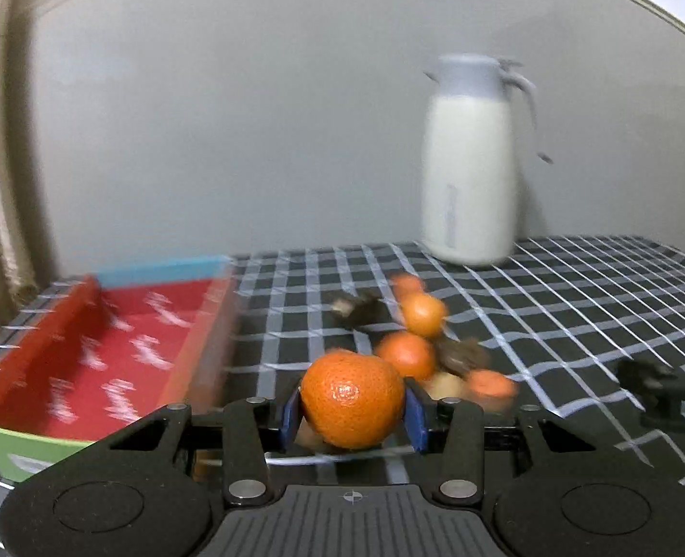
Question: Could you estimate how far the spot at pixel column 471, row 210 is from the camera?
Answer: ~397 millimetres

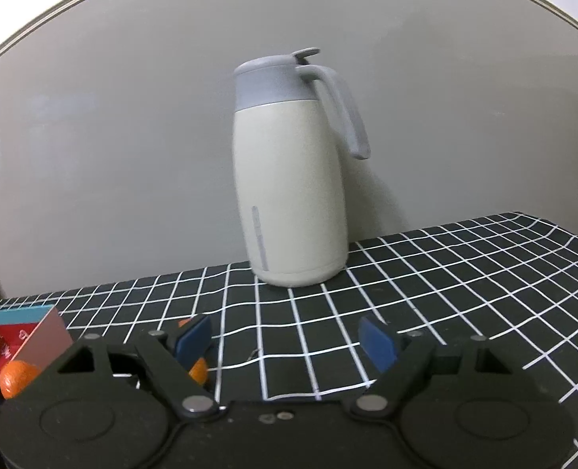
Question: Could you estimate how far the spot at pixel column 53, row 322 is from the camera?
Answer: ~231 millimetres

